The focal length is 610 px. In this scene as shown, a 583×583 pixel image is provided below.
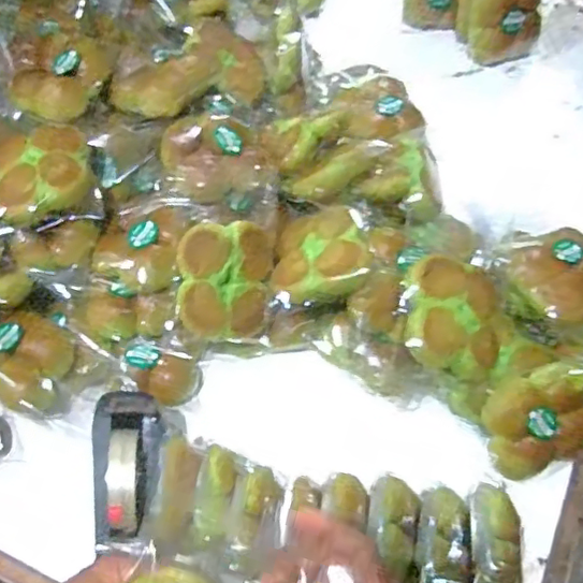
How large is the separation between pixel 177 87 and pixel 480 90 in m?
0.503

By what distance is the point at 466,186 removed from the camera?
3.123ft

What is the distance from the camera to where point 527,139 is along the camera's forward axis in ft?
3.273

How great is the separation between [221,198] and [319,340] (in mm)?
198

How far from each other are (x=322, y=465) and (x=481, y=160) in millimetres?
507

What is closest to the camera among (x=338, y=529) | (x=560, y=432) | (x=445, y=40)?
(x=338, y=529)

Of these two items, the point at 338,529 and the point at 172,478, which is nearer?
the point at 338,529

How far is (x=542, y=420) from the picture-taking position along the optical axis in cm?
67.1

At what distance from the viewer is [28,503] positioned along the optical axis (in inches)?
25.21

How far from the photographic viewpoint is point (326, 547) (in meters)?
0.366

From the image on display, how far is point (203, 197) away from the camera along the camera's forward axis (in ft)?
2.318

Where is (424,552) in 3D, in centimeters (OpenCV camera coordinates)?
(11.5, 23.8, 56.2)

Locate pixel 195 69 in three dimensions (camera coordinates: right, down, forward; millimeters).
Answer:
(-124, -264, 780)

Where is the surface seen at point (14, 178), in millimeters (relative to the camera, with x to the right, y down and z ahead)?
(-290, -117, 614)

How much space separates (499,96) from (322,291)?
529 millimetres

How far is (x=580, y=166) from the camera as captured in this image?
0.965 metres

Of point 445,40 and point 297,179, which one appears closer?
point 297,179

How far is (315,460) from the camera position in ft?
2.375

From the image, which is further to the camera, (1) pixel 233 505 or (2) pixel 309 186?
(2) pixel 309 186

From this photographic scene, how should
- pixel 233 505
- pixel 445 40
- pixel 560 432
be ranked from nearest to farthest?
1. pixel 233 505
2. pixel 560 432
3. pixel 445 40

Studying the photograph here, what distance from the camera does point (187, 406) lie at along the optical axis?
2.322 feet

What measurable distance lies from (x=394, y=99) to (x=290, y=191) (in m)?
0.219

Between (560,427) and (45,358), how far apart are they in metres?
0.551
